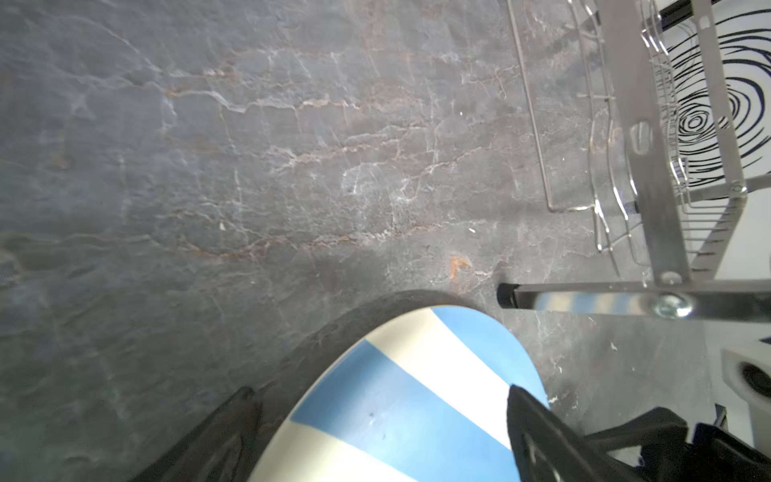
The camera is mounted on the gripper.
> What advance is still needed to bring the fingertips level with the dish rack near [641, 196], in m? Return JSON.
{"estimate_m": 0.052}
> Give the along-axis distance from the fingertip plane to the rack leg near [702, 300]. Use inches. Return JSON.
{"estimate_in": 0.8}
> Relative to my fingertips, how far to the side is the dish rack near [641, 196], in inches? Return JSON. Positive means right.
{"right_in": 4.5}
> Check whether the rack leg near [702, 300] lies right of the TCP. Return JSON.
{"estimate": true}
